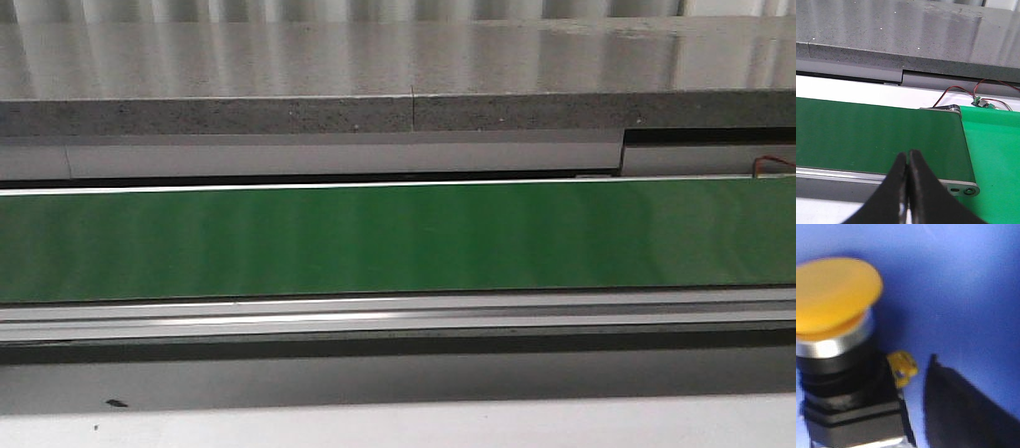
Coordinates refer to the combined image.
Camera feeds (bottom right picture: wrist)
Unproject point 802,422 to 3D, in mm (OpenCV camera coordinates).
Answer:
(-39, 32, 160)

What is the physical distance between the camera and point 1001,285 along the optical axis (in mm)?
145

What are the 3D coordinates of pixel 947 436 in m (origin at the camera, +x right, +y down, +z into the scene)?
(0.010, 0.025, 0.113)

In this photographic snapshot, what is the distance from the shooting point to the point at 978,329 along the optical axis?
15.1cm

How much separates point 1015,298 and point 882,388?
55 millimetres

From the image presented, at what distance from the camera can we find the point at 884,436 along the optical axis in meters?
0.126

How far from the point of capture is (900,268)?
13.9 cm

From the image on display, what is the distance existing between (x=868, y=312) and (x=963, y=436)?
0.039 meters

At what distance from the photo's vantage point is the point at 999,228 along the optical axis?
0.136 meters

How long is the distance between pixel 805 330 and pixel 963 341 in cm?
6.3

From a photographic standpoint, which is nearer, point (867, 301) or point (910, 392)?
point (867, 301)

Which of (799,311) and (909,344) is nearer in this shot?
(799,311)

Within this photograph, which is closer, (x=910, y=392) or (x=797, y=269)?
(x=797, y=269)

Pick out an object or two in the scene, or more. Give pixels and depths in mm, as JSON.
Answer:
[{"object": "button", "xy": [837, 371], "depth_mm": 118}]

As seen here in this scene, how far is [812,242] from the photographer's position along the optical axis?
0.133m

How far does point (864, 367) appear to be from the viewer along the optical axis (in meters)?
0.121

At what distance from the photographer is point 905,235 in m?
0.134
